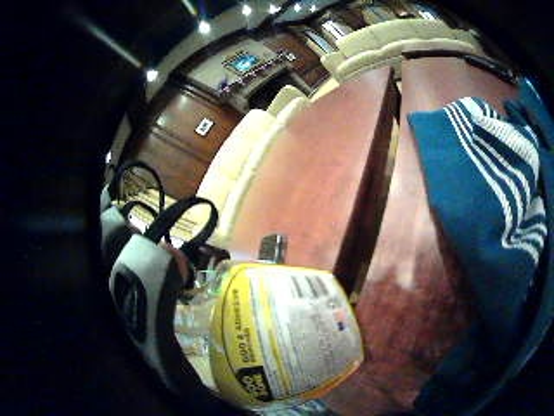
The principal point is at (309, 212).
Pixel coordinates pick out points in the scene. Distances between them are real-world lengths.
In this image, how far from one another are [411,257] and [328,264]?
7.8 centimetres

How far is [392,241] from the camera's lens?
89 mm

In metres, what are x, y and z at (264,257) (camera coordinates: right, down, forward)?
(-0.075, 0.073, 0.201)

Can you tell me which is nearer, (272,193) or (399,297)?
(399,297)

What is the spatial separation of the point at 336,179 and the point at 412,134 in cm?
10.9

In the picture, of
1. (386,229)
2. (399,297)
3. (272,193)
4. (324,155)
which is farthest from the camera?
(272,193)

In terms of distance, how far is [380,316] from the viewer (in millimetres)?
71

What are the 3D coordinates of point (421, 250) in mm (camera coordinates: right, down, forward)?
(77, 26, 70)

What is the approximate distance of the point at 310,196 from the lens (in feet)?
0.64

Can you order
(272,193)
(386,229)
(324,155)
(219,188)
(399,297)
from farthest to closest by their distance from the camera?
(219,188) > (272,193) > (324,155) > (386,229) > (399,297)

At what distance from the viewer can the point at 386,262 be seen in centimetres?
8.6

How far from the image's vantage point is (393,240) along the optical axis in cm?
8.8

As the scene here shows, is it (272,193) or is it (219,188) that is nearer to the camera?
(272,193)

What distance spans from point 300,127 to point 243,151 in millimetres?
1145

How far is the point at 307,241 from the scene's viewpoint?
0.16 metres

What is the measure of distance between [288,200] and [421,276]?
8.87 inches

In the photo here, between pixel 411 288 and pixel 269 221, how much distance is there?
262 millimetres

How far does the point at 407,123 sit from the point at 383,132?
1.80 inches

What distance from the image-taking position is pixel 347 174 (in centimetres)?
15.8

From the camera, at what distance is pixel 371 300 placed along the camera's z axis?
81 mm

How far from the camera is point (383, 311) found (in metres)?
0.07

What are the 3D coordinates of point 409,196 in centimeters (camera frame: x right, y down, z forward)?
(8.2, -1.3, 9.0)
